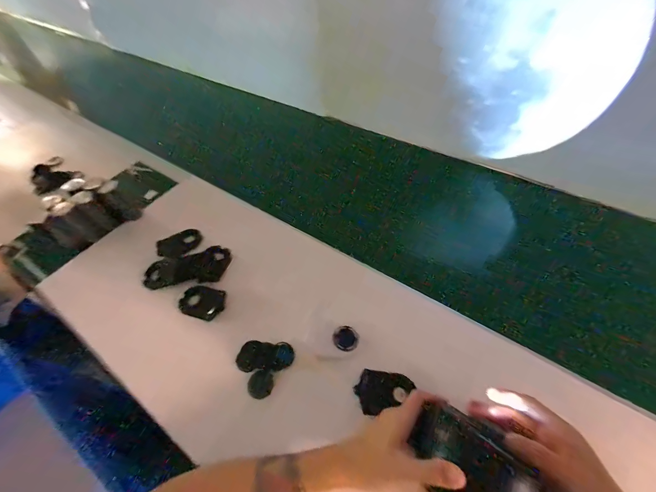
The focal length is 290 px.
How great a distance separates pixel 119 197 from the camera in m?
0.627

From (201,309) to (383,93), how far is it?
62.3 cm

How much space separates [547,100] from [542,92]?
1.9 cm

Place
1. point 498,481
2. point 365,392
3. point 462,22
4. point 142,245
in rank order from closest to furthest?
point 498,481
point 365,392
point 462,22
point 142,245

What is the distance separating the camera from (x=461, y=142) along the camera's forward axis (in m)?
0.673

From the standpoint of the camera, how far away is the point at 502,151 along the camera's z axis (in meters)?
0.653

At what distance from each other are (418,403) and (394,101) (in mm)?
641

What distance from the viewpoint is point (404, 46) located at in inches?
24.94

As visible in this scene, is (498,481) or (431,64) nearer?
(498,481)

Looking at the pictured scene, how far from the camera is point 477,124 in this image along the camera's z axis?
0.643 m

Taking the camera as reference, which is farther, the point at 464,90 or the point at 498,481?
the point at 464,90

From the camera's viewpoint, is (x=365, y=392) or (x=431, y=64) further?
(x=431, y=64)

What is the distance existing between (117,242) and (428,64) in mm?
809

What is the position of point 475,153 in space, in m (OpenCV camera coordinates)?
(0.348, -0.218, 0.676)

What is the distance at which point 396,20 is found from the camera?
0.611 meters

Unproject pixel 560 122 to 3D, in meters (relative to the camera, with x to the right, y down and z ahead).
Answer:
(0.461, -0.245, 0.569)

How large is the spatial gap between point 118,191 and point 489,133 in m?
0.825

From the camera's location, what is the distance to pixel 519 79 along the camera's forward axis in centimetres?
56.7

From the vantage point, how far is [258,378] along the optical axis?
0.432 meters

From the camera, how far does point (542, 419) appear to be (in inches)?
12.37

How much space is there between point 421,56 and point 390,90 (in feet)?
0.292

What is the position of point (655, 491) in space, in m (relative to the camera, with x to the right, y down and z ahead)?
(0.402, 0.302, 0.352)

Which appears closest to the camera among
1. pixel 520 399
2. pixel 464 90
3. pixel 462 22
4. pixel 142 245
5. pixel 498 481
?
pixel 498 481
